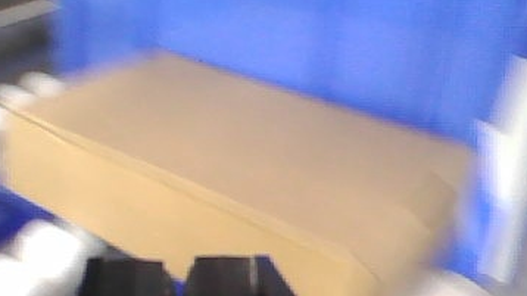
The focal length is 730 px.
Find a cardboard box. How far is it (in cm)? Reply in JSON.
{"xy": [181, 161], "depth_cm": 38.0}
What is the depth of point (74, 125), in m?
0.410
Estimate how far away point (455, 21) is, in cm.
40.8
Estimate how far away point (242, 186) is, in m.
0.361
